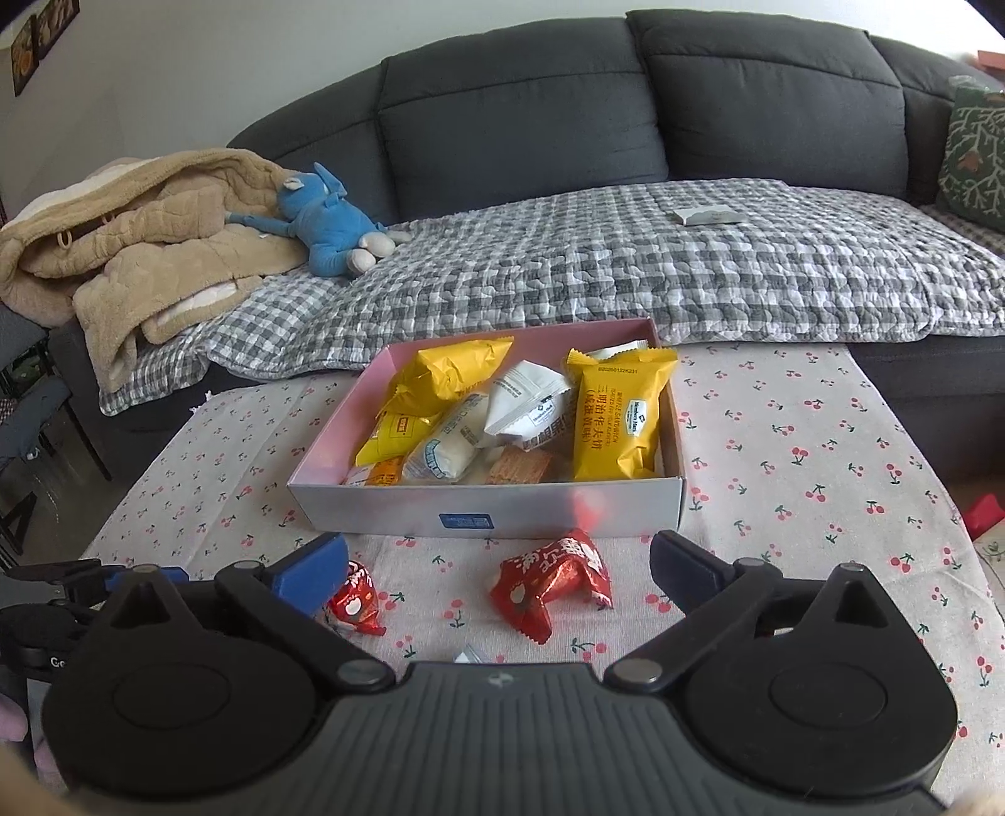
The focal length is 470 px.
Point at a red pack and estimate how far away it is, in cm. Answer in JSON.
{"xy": [566, 565], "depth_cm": 21.9}
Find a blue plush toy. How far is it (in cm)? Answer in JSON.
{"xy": [343, 241], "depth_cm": 75.3}
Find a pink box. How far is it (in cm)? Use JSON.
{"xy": [633, 505], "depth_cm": 24.5}
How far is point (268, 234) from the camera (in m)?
0.836
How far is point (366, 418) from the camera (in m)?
0.396
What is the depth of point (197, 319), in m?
0.685
